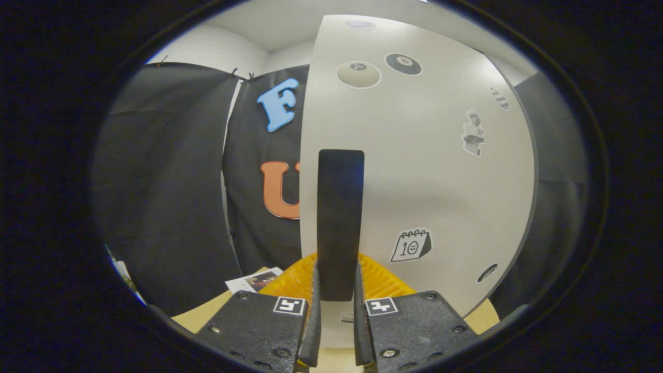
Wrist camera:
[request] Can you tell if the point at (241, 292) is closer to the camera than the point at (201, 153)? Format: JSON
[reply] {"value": true}
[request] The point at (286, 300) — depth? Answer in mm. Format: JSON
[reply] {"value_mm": 70}
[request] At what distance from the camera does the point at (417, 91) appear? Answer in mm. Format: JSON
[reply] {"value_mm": 145}
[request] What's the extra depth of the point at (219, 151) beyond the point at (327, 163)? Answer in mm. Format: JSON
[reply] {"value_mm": 920}
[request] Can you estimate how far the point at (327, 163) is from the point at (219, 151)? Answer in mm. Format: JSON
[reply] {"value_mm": 1328}
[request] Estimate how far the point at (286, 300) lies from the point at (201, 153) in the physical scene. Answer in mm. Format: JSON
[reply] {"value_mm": 1318}
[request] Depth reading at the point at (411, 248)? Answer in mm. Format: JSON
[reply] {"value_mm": 165}
